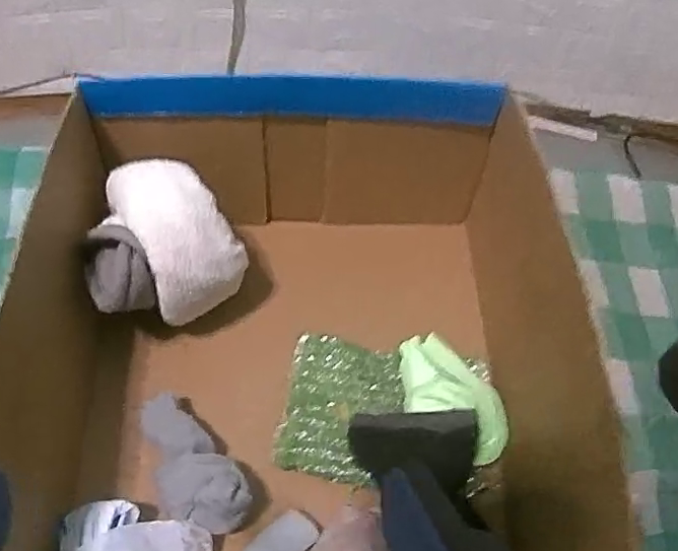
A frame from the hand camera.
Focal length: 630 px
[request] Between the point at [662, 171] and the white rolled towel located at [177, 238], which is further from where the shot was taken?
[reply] the point at [662, 171]
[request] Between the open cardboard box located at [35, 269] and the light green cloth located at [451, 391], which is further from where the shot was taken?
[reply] the light green cloth
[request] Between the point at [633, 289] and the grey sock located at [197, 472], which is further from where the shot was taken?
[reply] the point at [633, 289]
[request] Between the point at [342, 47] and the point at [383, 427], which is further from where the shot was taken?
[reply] the point at [342, 47]
